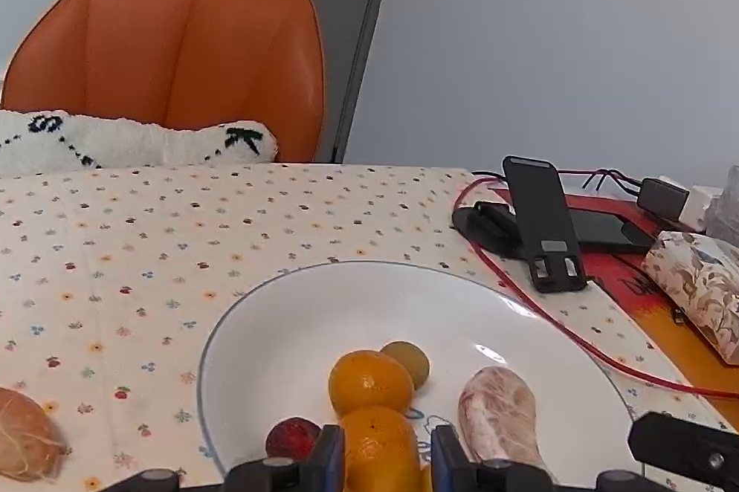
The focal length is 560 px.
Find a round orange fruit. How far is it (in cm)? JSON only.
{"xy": [367, 379], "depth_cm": 23.9}
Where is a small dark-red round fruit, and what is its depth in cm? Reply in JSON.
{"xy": [293, 439], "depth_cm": 21.5}
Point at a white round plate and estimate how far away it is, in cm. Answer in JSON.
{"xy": [268, 359], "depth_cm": 25.9}
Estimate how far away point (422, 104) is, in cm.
148.4
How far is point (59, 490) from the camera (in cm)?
19.0
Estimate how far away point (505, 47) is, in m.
1.18
